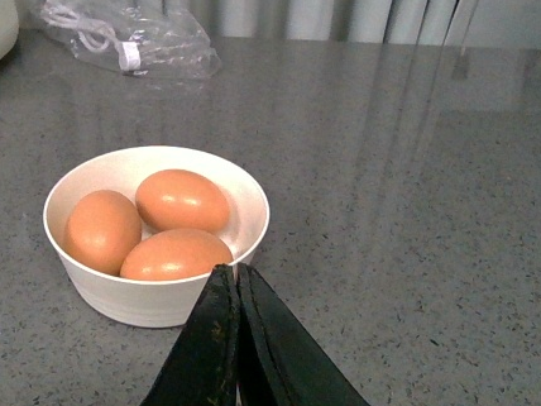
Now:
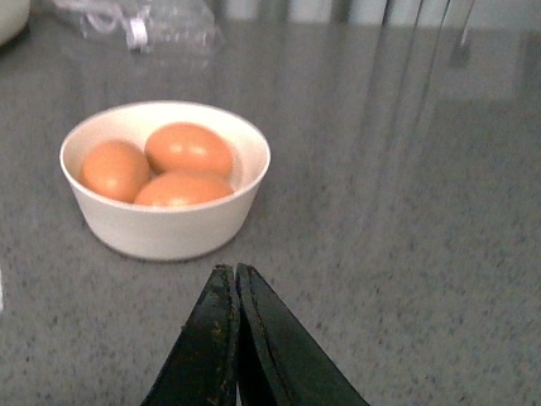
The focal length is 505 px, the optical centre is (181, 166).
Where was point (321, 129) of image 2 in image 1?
[322, 165]
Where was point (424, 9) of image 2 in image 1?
[425, 26]
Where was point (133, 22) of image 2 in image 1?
[125, 44]
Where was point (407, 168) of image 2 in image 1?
[413, 211]
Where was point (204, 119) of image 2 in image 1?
[198, 165]
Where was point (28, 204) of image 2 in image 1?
[11, 257]
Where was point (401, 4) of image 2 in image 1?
[402, 21]
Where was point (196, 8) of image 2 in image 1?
[191, 29]
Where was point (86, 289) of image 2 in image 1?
[71, 361]
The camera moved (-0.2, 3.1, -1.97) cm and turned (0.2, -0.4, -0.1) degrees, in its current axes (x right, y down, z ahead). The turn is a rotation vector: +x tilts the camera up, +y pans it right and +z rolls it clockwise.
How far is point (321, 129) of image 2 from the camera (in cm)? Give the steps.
In image 1: (322, 165)
Lens distortion: small
With the camera's turn undone = (322, 165) rotated by (-0.2, 0.4, 0.1) degrees = (326, 167)
Parallax in y = 167 - 129 = 38 px
Pixels from centre = 167 - 166 = 1 px
Depth = (focal length × move down - pixels from centre × move ahead) / parallax = (505 × 3.1 - 1 × (-1.97)) / 38 = (1565.5 - (-1.97)) / 38 = 1567.47 / 38 = 41.2 cm
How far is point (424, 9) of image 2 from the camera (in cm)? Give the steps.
In image 1: (425, 26)
Lens distortion: small
With the camera's turn undone = (425, 26) rotated by (-0.2, 0.4, 0.1) degrees = (429, 28)
Parallax in y = 28 - 9 = 19 px
Pixels from centre = 28 - 166 = -138 px
Depth = (focal length × move down - pixels from centre × move ahead) / parallax = (505 × 3.1 - (-138) × (-1.97)) / 19 = (1565.5 - 271.86) / 19 = 1293.64 / 19 = 68.1 cm
